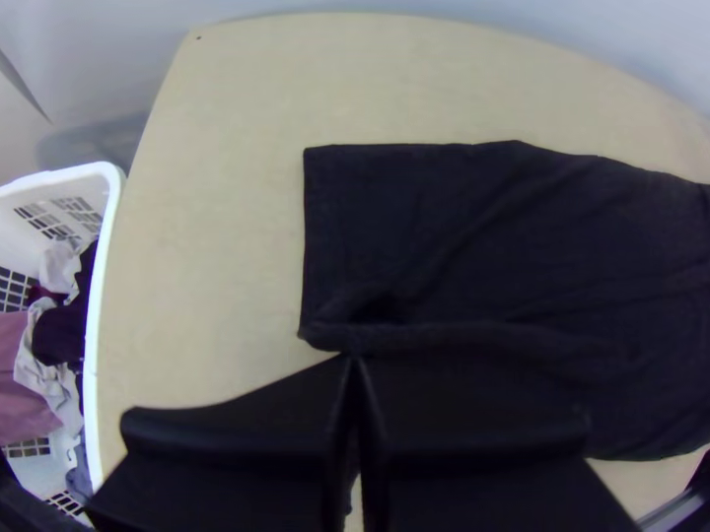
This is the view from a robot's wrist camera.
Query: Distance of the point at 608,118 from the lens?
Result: From the viewpoint of this photo, the point at 608,118 is 31.5 cm away.
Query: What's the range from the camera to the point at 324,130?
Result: The distance from the camera to the point at 324,130 is 29.3 cm.
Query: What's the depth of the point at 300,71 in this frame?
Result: The distance between the camera and the point at 300,71 comes out to 31.4 cm.
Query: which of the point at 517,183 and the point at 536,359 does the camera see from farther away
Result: Of the point at 517,183 and the point at 536,359, the camera is farther from the point at 517,183.
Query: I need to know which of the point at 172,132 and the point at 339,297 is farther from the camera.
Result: Comparing the point at 339,297 and the point at 172,132, the more distant object is the point at 172,132.
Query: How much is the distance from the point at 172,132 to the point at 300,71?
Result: The actual distance between the point at 172,132 and the point at 300,71 is close to 14.8 cm.
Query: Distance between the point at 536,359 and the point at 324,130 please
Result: The vector from the point at 536,359 to the point at 324,130 has a length of 26.5 cm.
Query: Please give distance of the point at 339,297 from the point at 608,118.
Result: The segment joining the point at 339,297 and the point at 608,118 has a length of 40.4 cm.
